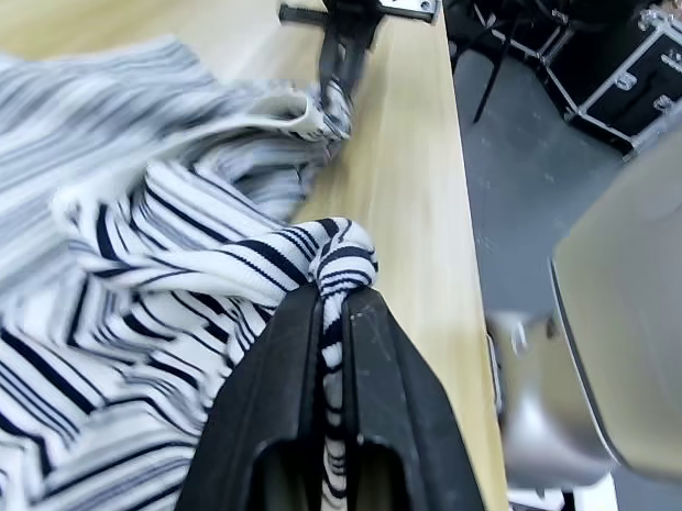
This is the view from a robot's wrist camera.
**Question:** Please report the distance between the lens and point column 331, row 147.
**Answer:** Around 26.4 cm.

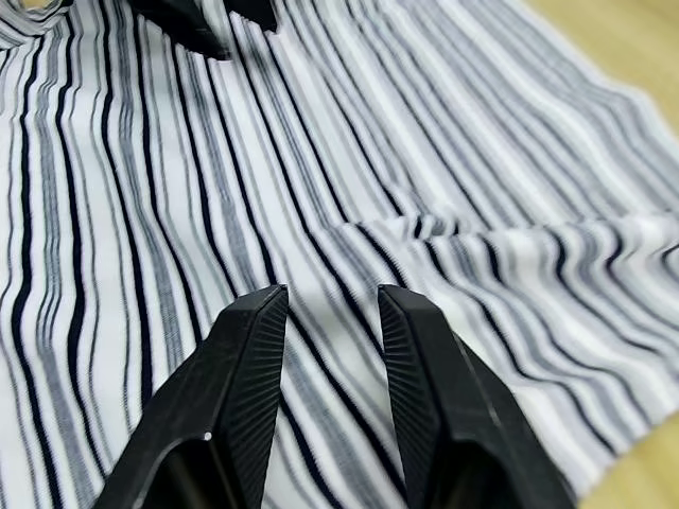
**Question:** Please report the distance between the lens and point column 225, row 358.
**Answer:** Around 6.3 cm.

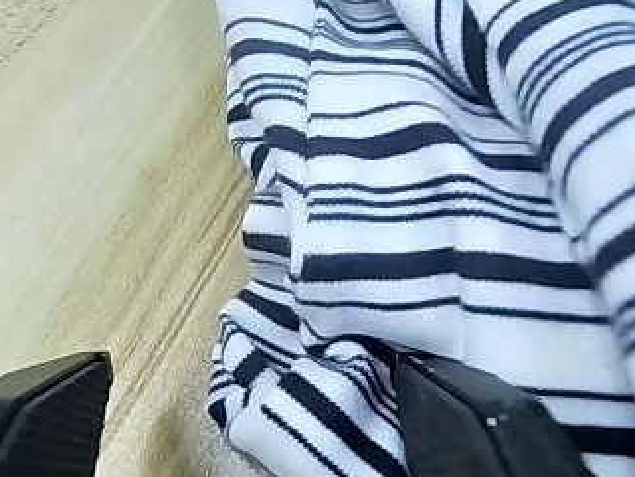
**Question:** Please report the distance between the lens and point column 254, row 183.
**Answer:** Around 12.6 cm.

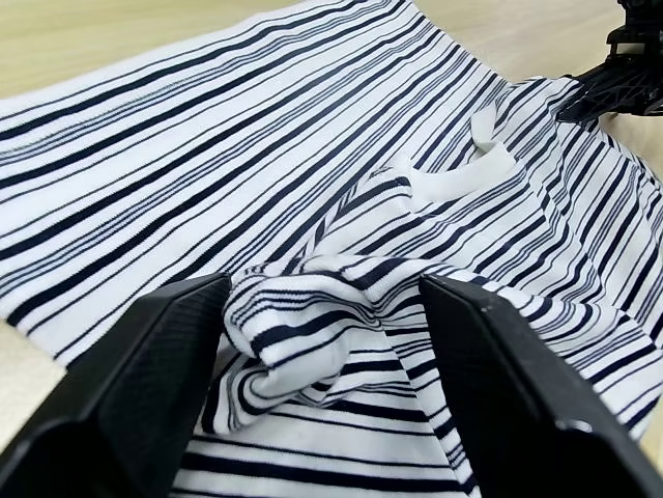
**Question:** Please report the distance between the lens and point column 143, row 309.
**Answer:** Around 6.5 cm.

